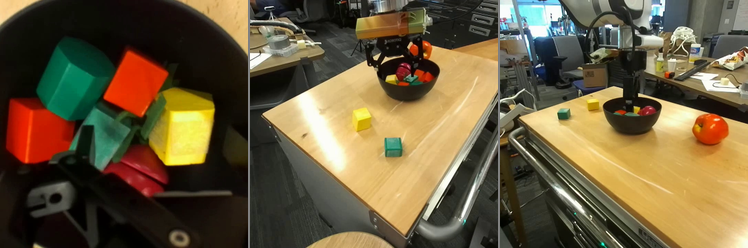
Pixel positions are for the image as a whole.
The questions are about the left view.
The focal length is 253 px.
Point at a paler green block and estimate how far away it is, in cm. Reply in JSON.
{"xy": [107, 138], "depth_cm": 16.3}
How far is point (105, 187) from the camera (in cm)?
8.9
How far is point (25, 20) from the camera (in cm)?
12.2
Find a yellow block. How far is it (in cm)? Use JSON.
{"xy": [184, 134], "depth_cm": 15.2}
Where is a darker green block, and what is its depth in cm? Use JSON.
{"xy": [73, 78], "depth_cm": 14.5}
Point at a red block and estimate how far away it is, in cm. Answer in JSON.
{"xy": [38, 134], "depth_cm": 15.9}
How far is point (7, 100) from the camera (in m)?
0.161
